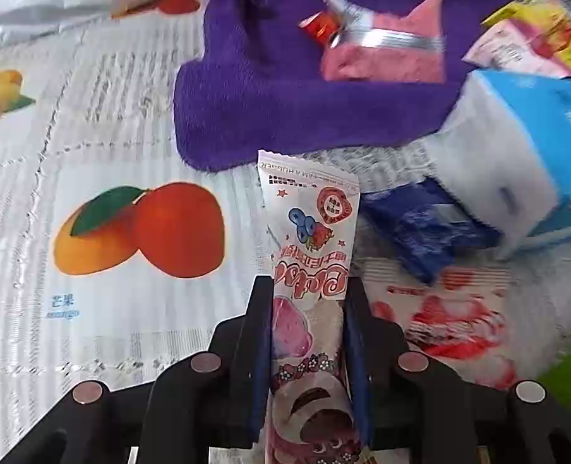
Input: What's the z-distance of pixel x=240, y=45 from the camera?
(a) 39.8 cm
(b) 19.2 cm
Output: (b)
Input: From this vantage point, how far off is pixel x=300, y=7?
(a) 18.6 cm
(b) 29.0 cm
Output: (b)
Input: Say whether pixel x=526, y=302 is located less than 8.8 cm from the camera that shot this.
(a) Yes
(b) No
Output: (b)
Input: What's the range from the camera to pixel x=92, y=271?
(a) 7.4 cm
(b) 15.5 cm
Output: (b)
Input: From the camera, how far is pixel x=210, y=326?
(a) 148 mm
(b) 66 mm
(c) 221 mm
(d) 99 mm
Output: (a)
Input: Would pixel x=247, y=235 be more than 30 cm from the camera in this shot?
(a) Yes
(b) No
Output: (b)
